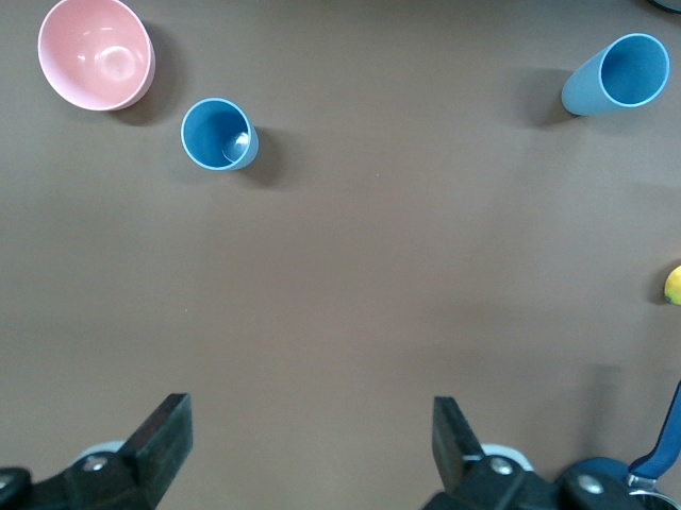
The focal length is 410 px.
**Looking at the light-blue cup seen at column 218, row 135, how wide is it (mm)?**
Approximately 83 mm.

